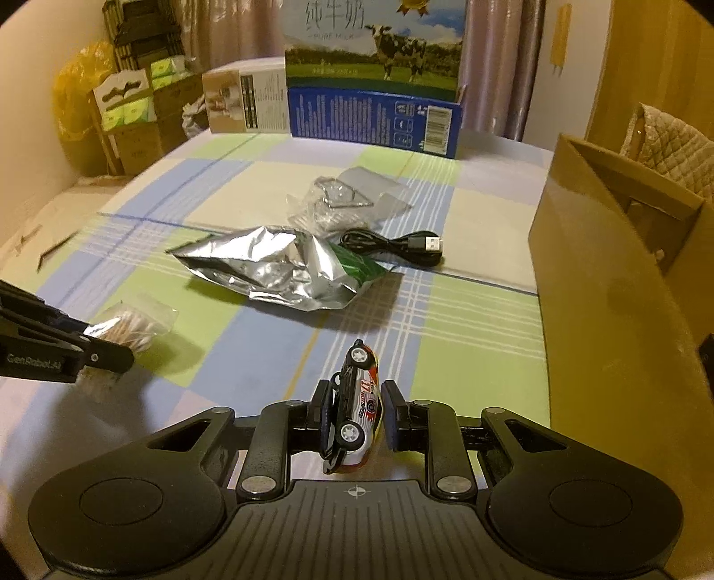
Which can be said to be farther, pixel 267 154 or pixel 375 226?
pixel 267 154

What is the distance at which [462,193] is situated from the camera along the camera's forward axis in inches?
15.26

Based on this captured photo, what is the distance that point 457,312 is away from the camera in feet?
0.85

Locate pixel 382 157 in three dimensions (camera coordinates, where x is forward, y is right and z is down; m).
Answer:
(0.453, 0.039, -0.223)

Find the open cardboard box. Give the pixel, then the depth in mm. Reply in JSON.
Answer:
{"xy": [616, 268], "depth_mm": 136}

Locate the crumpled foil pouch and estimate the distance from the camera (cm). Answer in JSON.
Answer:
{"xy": [285, 272], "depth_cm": 25.0}

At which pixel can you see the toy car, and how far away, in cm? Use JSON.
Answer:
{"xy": [354, 411], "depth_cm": 11.7}

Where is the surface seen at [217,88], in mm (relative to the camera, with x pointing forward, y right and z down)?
(470, -251, -402)

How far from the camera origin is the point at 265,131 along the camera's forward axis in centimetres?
52.6

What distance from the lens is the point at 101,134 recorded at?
36.49 inches

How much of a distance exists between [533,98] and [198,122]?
128.8cm

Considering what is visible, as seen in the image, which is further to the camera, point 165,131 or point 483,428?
point 165,131

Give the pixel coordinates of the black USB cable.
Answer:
[397, 246]

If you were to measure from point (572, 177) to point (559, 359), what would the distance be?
14.0 cm

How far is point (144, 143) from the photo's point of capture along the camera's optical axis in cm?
93.8

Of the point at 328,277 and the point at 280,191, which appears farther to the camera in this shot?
the point at 280,191

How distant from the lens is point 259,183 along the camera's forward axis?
401 millimetres

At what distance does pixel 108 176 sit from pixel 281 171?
125.3cm

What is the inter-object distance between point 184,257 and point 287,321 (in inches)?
4.07

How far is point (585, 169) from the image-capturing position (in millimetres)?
180

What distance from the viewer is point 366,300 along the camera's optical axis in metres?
0.27
